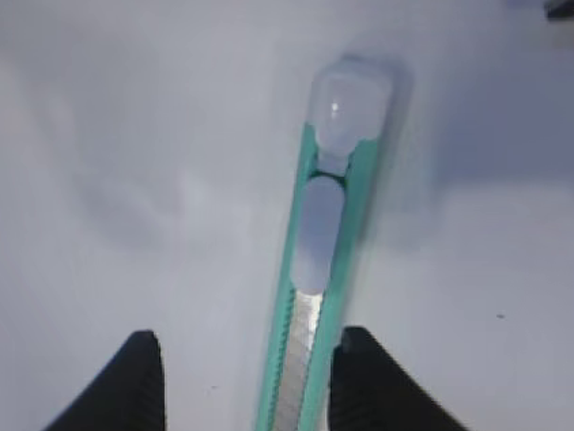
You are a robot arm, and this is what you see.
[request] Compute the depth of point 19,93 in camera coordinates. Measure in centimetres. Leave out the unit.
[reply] 17.1
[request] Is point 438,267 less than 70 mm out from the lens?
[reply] no
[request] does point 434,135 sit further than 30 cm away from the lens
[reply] no
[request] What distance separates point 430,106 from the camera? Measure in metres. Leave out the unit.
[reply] 0.137
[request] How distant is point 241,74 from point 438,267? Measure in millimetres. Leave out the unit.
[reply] 61
